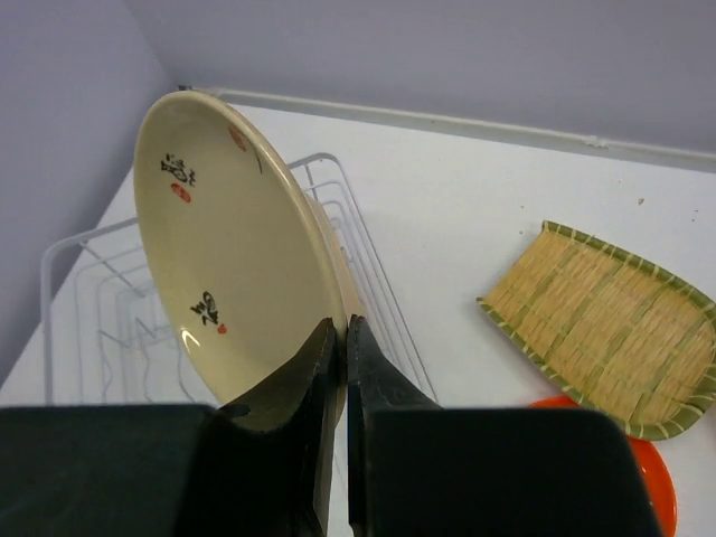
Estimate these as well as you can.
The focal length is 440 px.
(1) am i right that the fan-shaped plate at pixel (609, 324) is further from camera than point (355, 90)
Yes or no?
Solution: no
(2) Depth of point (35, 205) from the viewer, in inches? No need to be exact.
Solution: roughly 20 inches
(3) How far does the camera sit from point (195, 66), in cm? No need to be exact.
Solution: roughly 65 centimetres
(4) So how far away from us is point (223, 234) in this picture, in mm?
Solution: roughly 206 millimetres
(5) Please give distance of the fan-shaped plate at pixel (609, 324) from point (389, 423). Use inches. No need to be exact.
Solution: roughly 19 inches
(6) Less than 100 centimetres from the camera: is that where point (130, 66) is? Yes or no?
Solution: yes
